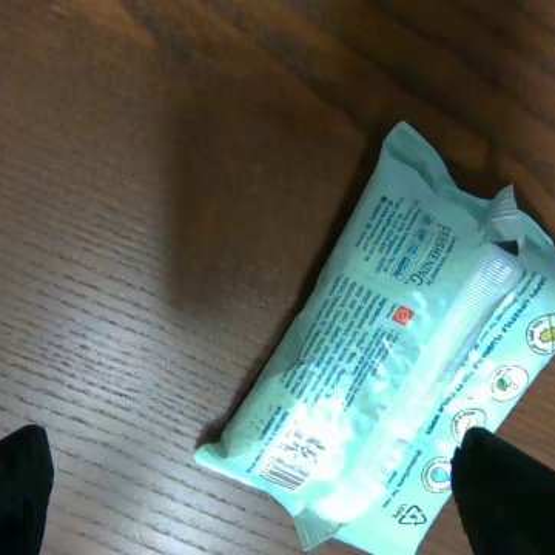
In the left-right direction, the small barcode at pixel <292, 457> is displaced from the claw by 1.5 centimetres to the right.
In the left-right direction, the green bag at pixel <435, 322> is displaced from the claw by 5.6 centimetres to the right.
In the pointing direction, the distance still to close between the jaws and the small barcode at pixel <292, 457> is 4.9 centimetres.
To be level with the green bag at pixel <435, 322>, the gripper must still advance 5.8 centimetres.
